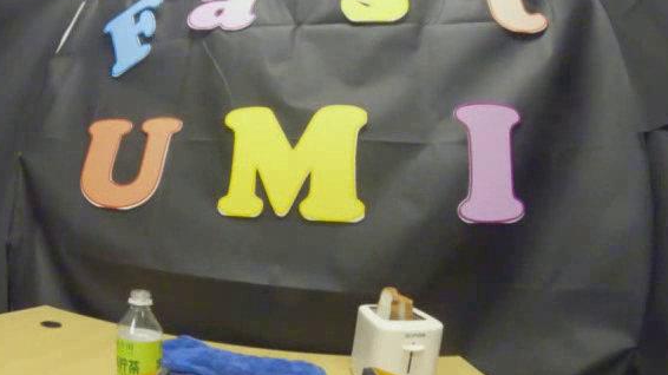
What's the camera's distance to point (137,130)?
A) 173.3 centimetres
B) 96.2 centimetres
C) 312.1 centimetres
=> B) 96.2 centimetres
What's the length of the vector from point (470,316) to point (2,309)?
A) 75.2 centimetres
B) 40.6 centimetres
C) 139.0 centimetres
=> C) 139.0 centimetres
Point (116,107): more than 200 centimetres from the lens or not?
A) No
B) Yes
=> A) No
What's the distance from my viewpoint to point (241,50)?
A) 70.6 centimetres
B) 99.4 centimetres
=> B) 99.4 centimetres
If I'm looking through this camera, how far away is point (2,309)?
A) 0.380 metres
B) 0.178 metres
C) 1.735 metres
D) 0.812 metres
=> D) 0.812 metres
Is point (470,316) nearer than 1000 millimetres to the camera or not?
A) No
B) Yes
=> B) Yes
